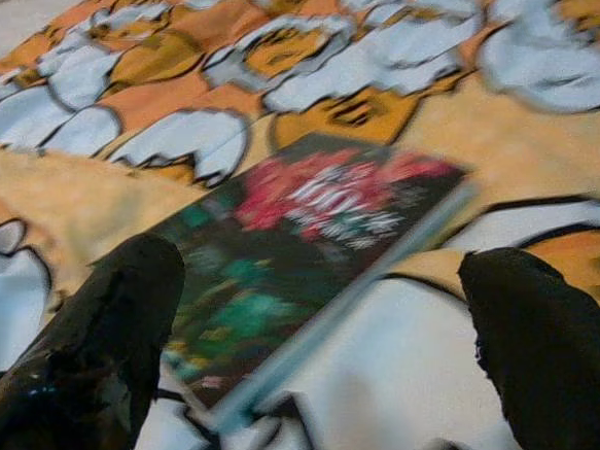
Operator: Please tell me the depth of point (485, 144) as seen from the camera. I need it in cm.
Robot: Its depth is about 28.3 cm.
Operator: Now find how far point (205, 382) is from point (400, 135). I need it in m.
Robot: roughly 0.225 m
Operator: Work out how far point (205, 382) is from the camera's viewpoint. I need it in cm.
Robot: About 17.7 cm.
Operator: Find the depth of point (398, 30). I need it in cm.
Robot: Somewhere near 45.5 cm.
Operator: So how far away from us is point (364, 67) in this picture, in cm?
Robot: 40.9 cm, roughly.
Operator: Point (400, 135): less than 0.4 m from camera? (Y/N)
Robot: Y
